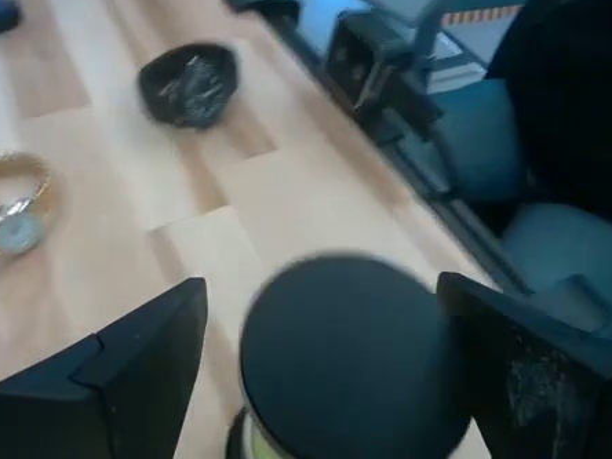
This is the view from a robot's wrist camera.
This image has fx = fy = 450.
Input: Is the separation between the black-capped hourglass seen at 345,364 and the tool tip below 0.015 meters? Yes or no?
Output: no
